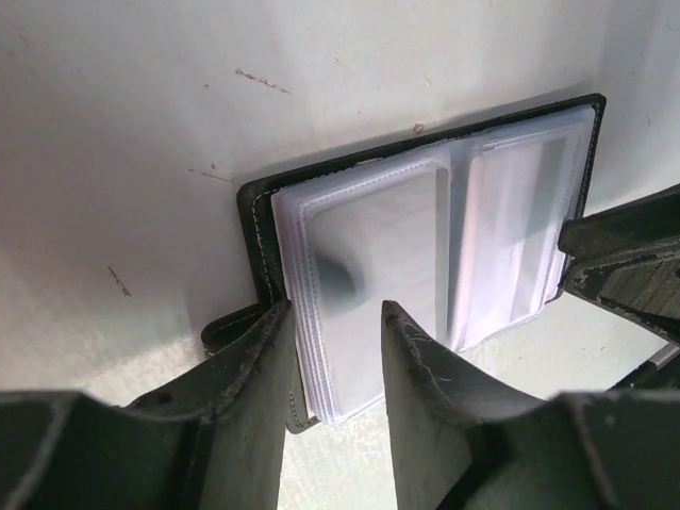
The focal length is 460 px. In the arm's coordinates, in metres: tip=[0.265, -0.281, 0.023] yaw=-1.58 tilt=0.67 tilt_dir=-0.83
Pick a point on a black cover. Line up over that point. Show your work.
Black cover: pixel (255, 228)
Going straight down, the gripper lands at: (330, 305)
Gap right in the image ≈ -0.020 m
Gap up in the image ≈ 0.029 m
Image right, in the arm's axes = (cos(yaw), sin(yaw)) = (cos(-1.58), sin(-1.58)) = (-0.009, -1.000)
Image up, in the arm's axes = (-sin(yaw), cos(yaw)) = (1.000, -0.009)
Move = gap right × image right + gap up × image up = -0.020 × (-0.009, -1.000) + 0.029 × (1.000, -0.009) = (0.029, 0.020) m
New position = tip + move = (0.265, -0.281) + (0.029, 0.020) = (0.294, -0.261) m
Length of the move = √(0.029² + 0.020²) = 0.035 m
Lined up already (within 0.02 m)? 0.035 ≥ 0.02, so no
